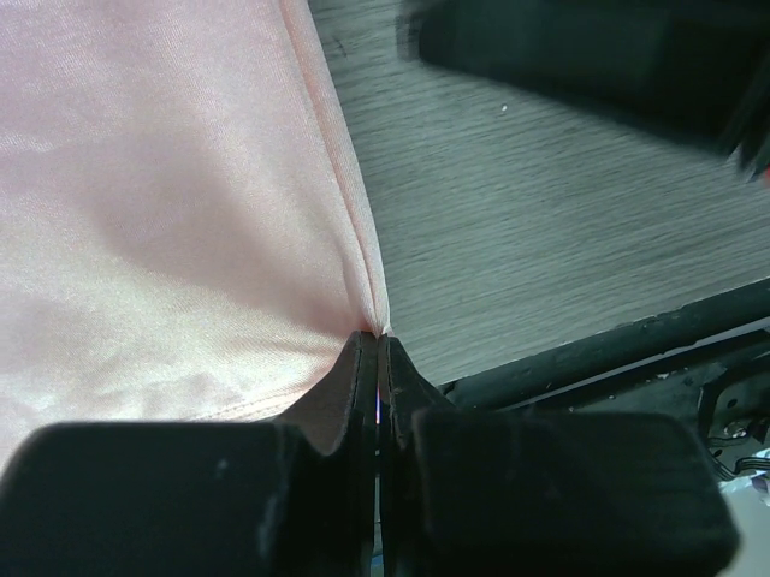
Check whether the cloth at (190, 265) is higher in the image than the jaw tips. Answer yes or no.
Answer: Yes.
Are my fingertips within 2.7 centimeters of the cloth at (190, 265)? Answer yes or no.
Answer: No.
